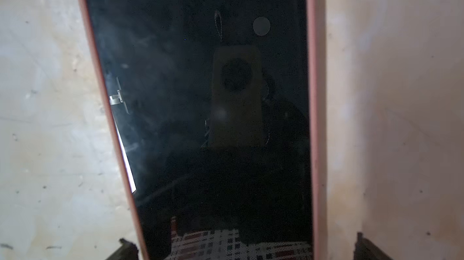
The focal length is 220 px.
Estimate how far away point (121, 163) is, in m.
0.089
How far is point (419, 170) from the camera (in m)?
0.098
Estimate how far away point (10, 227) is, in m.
0.097
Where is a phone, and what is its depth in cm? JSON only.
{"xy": [200, 15], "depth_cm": 7.7}
